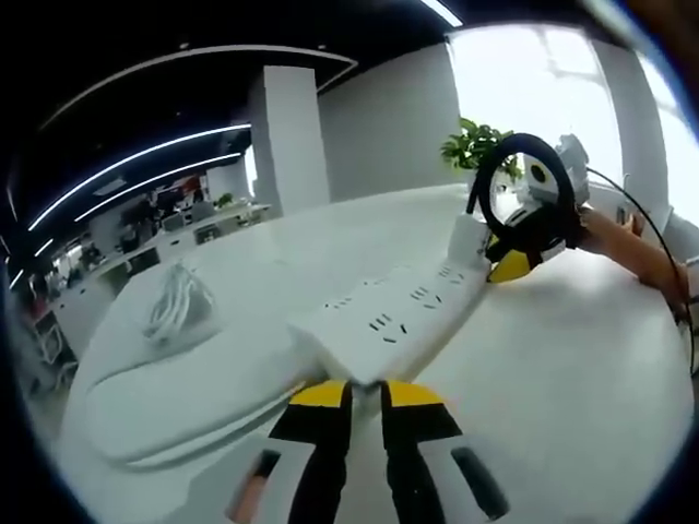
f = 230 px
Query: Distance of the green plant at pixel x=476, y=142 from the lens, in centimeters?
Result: I'd estimate 76.1 centimeters.
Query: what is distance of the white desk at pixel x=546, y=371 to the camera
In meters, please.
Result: 0.113 meters or so.
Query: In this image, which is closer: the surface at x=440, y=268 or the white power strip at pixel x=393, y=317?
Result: That's the white power strip at pixel x=393, y=317.
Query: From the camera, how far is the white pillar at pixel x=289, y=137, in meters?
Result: Depth: 2.315 meters.
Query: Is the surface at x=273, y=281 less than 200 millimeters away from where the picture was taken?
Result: No.
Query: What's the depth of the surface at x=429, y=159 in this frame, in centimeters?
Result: Roughly 225.6 centimeters from the viewpoint.
